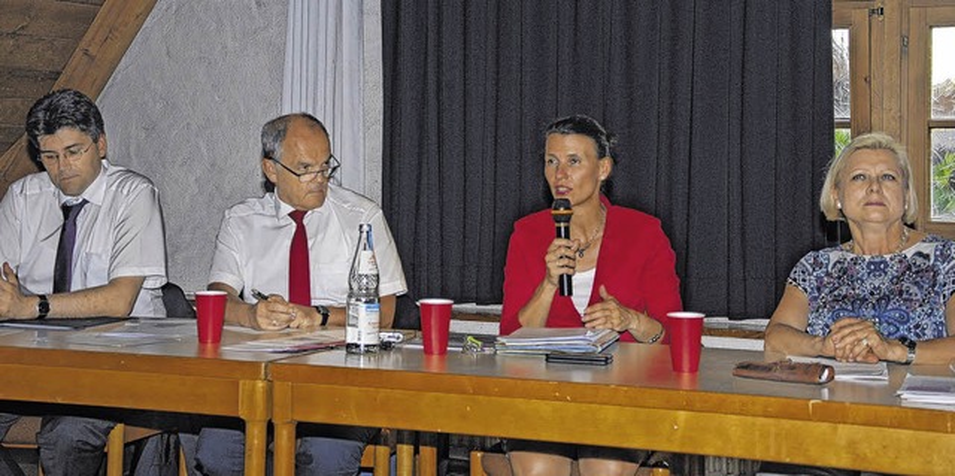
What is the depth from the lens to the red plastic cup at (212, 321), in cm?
290.4
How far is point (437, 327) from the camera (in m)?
2.723
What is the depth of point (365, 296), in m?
2.766
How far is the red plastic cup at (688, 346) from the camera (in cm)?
250.2
